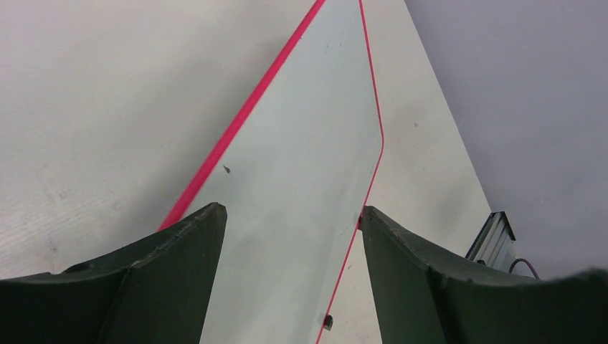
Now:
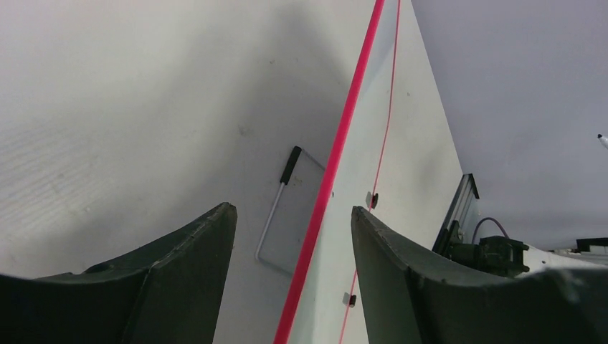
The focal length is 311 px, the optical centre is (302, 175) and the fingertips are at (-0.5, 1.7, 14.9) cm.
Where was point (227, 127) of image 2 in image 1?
[203, 140]
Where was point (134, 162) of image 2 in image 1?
[111, 162]
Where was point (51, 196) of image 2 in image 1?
[34, 183]
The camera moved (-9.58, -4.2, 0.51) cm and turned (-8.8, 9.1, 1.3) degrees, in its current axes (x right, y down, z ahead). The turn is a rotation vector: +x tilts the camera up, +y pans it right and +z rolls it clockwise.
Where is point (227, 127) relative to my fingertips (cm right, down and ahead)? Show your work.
In image 1: (203, 140)
Lens distortion: small
Corrected for the turn = (203, 140) rotated by (8.8, -9.1, -1.3) degrees = (140, 89)
Shift in x = 140 - 227 = -87 px
Pixels from centre = 140 - 302 = -162 px
Depth = (focal length * move right - pixels from centre * move ahead) / shift = (311 * (-9.58) - (-162) * 0.51) / (-87) = (-2979.38 - (-82.62)) / (-87) = -2896.76 / (-87) = 33.3 cm
Right of the camera = (x - centre x) * depth / focal length = (227 - 302) * 33.3 / 311 = -8.0 cm
Down from the camera = (y - centre y) * depth / focal length = (127 - 175) * 33.3 / 311 = -5.1 cm
From the fingertips = (right, down, depth) - fingertips = (-8.0, -5.1, 33.3) - (-0.5, 1.7, 14.9) = (-7.5, -6.8, 18.4) cm
Between the fingers? no
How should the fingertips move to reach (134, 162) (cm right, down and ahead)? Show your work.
In image 1: (111, 162)
Lens distortion: small
Corrected for the turn = (111, 162) rotated by (8.8, -9.1, -1.3) degrees = (29, 114)
Shift in x = 29 - 134 = -105 px
Pixels from centre = 29 - 302 = -273 px
Depth = (focal length * move right - pixels from centre * move ahead) / shift = (311 * (-9.58) - (-273) * 0.51) / (-105) = (-2979.38 - (-139.23)) / (-105) = -2840.15 / (-105) = 27.0 cm
Right of the camera = (x - centre x) * depth / focal length = (134 - 302) * 27.0 / 311 = -14.6 cm
Down from the camera = (y - centre y) * depth / focal length = (162 - 175) * 27.0 / 311 = -1.1 cm
From the fingertips = (right, down, depth) - fingertips = (-14.6, -1.1, 27.0) - (-0.5, 1.7, 14.9) = (-14.1, -2.8, 12.1) cm
Between the fingers? no
